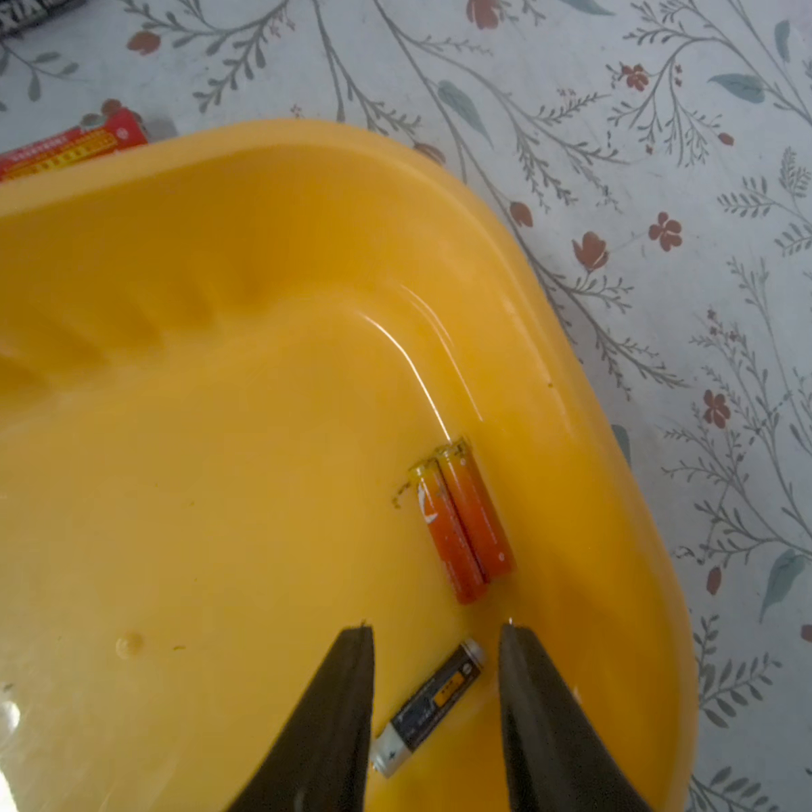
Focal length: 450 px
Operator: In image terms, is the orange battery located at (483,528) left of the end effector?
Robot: No
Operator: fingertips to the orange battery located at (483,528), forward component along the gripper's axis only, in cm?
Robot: Around 5.2 cm to go.
